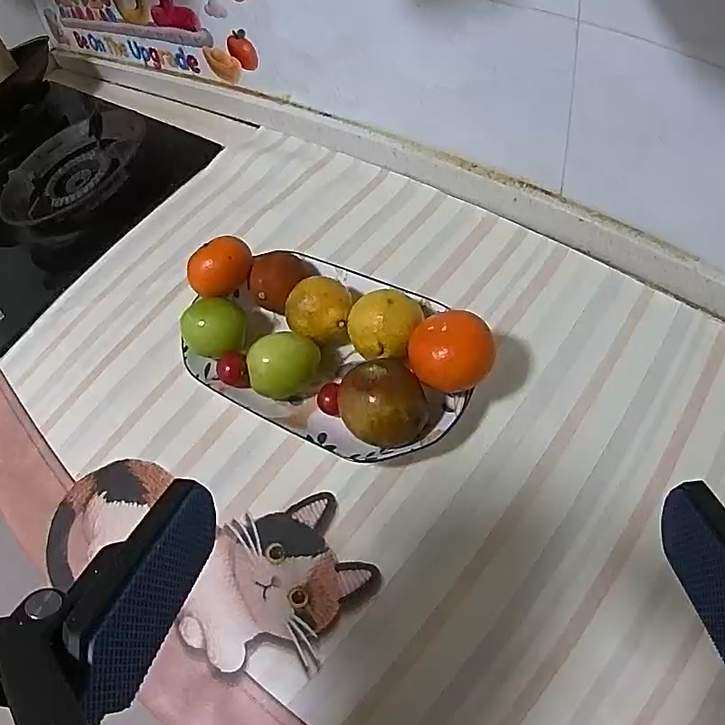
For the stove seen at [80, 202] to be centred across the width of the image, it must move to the right.
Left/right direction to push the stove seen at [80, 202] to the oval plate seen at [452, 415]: right.
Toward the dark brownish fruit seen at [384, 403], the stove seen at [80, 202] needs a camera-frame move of 0.43 meters right, 0.21 meters down and 0.22 meters back.
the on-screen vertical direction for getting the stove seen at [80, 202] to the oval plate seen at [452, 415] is down
